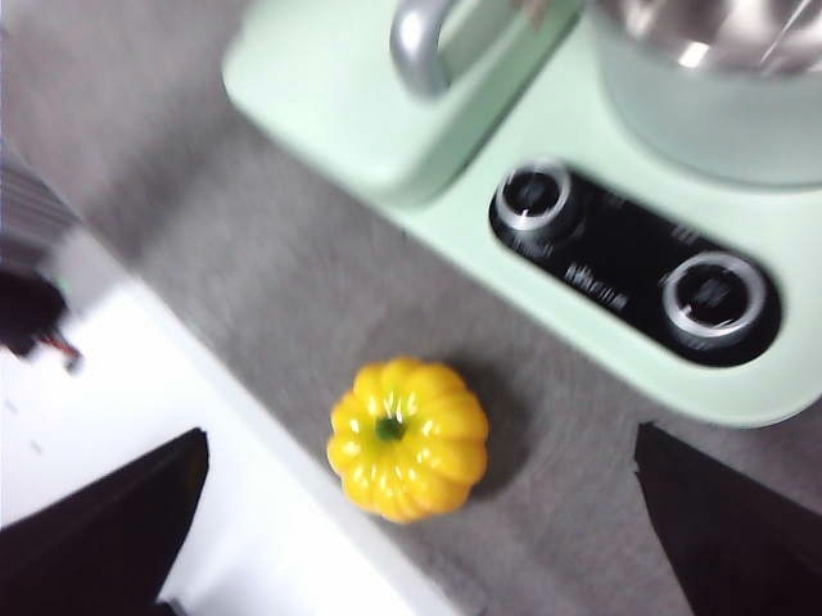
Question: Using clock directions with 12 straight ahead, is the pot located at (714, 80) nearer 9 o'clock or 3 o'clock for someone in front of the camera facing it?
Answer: 9 o'clock

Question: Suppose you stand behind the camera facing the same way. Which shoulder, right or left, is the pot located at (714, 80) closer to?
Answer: right

